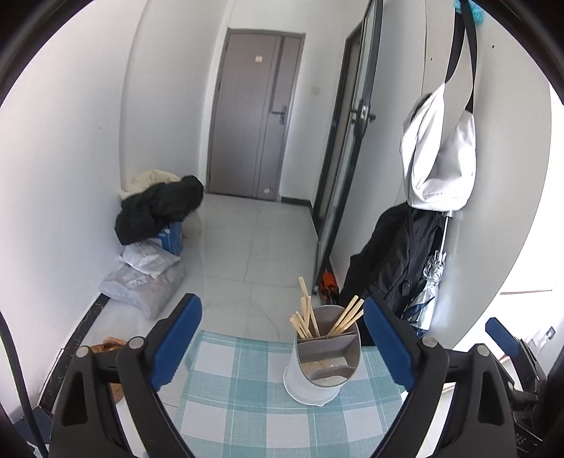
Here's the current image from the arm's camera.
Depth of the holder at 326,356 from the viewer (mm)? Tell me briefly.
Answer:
The range from the camera to the holder at 326,356 is 337 millimetres.
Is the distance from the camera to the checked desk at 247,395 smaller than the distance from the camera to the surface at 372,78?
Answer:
yes
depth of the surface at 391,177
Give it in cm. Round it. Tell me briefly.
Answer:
The surface at 391,177 lies at roughly 77 centimetres from the camera.
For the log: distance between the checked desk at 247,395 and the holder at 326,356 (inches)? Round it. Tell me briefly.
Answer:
The estimated distance from the holder at 326,356 to the checked desk at 247,395 is 7 inches.
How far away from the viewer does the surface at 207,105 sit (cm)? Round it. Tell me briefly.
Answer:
The surface at 207,105 sits 191 centimetres from the camera.
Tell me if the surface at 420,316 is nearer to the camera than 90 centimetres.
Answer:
yes
